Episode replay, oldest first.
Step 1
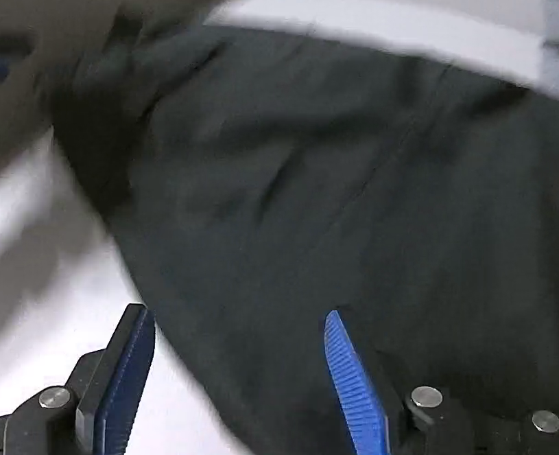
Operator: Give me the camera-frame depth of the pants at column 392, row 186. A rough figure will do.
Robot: Approximately 24 cm
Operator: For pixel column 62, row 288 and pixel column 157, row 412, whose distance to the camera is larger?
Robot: Pixel column 62, row 288
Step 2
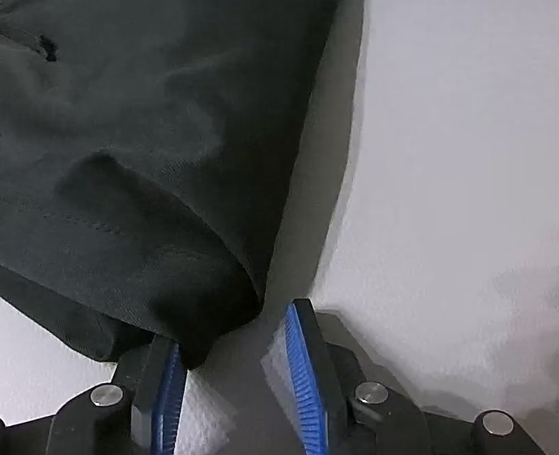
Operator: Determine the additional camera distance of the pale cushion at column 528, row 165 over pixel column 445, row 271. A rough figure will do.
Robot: Approximately 3 cm
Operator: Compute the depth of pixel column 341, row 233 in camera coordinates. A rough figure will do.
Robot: Approximately 16 cm
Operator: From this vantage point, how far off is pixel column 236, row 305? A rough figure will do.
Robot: Approximately 13 cm
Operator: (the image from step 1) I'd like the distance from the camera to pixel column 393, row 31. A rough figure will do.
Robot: Approximately 38 cm
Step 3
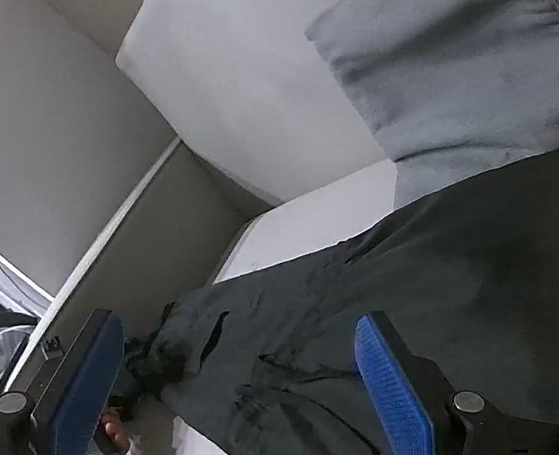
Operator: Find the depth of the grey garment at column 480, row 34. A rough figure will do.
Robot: Approximately 30 cm
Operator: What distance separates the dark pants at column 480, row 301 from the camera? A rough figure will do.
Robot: Approximately 25 cm
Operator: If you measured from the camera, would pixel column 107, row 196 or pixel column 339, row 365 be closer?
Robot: Pixel column 339, row 365
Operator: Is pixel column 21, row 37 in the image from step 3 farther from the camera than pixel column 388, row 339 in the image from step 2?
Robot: Yes
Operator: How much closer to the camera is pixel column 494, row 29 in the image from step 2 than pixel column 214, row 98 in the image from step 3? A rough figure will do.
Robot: 39 cm
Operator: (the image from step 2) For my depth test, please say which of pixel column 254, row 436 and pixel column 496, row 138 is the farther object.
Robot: Pixel column 496, row 138
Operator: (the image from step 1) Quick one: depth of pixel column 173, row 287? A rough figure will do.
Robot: Approximately 24 cm
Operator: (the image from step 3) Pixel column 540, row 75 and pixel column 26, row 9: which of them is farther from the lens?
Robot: Pixel column 26, row 9
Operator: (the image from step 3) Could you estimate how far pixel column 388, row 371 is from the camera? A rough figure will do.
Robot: Approximately 10 cm
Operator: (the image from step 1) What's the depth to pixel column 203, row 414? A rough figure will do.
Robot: Approximately 20 cm
